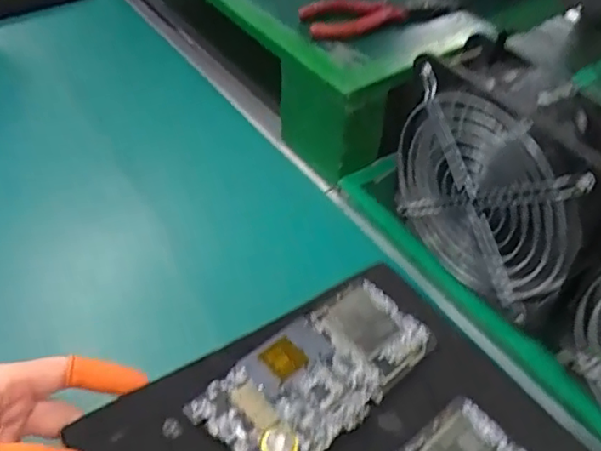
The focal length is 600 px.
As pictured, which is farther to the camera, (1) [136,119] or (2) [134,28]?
(1) [136,119]

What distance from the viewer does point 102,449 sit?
1.067 feet

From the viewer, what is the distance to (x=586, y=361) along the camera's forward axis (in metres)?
0.356

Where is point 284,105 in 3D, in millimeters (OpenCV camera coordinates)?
(-14, -105, 527)

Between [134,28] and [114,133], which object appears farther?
[114,133]

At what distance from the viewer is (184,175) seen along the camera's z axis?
0.970 m

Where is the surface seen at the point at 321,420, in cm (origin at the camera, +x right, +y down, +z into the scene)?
(1.3, 11.4, 35.1)

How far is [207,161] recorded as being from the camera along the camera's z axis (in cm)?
95.1

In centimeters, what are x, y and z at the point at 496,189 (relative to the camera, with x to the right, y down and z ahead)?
(11.9, -2.2, 36.2)

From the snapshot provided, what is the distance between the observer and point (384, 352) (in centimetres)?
39.1

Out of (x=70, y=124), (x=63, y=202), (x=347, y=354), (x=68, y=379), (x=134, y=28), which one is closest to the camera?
(x=68, y=379)

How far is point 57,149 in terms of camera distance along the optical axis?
0.873 m

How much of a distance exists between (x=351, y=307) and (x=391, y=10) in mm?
256

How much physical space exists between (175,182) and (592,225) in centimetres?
76.4

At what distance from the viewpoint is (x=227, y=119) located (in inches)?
34.08

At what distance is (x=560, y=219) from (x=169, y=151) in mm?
707

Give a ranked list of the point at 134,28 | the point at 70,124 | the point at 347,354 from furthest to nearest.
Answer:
the point at 70,124 → the point at 134,28 → the point at 347,354

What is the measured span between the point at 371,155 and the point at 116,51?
0.395m

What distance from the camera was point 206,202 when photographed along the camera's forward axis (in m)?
1.032

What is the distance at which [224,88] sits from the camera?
76.0 cm

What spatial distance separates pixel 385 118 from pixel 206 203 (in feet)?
1.951

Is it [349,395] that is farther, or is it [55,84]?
[55,84]

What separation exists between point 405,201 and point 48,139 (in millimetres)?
609
